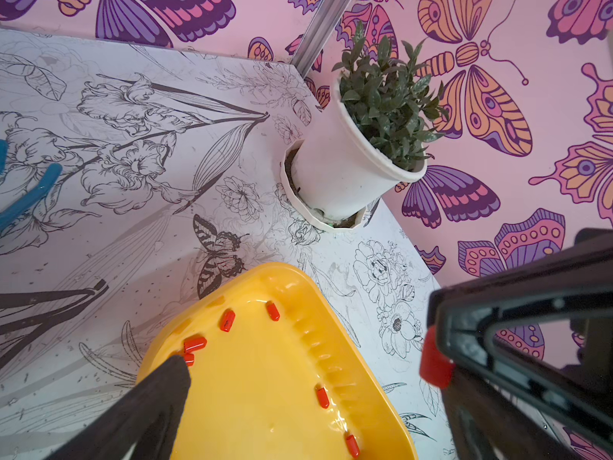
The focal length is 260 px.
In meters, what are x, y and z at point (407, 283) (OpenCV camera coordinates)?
(0.183, 0.090, 0.460)

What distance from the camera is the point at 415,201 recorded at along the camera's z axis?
55.3cm

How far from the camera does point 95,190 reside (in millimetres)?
254

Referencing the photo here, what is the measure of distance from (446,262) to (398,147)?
344mm

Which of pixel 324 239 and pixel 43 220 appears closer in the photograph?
pixel 43 220

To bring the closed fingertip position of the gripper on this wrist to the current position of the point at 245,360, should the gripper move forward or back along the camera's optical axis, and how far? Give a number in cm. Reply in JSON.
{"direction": "forward", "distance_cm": 16.3}

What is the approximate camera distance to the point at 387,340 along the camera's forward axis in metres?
0.375

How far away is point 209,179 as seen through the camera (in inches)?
12.95

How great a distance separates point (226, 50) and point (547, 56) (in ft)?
1.686

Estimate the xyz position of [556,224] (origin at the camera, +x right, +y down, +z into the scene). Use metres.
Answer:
(0.410, -0.009, 0.407)

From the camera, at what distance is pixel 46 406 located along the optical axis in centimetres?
18.2

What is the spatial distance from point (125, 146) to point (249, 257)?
0.576 ft

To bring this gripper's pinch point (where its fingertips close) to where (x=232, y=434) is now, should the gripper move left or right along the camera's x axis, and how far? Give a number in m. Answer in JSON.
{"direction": "left", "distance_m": 0.067}

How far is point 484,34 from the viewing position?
385mm

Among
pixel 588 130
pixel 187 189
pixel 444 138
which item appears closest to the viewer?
pixel 187 189

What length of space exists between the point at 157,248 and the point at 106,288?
0.168ft

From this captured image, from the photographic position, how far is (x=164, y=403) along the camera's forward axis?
0.269 feet

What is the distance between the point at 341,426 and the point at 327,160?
0.289 m

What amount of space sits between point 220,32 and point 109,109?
25.3 cm

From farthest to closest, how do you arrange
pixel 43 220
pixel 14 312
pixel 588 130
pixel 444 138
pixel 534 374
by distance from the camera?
pixel 444 138
pixel 588 130
pixel 43 220
pixel 14 312
pixel 534 374

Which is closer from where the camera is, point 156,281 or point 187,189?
point 156,281

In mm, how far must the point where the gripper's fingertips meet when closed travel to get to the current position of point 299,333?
207

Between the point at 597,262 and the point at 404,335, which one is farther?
the point at 404,335

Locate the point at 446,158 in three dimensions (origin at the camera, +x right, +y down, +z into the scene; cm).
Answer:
(26.9, -13.0, 48.6)

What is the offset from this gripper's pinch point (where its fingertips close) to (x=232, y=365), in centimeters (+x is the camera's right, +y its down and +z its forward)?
(-7.4, 7.2, 15.4)

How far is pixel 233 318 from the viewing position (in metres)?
0.264

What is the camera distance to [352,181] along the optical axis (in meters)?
0.332
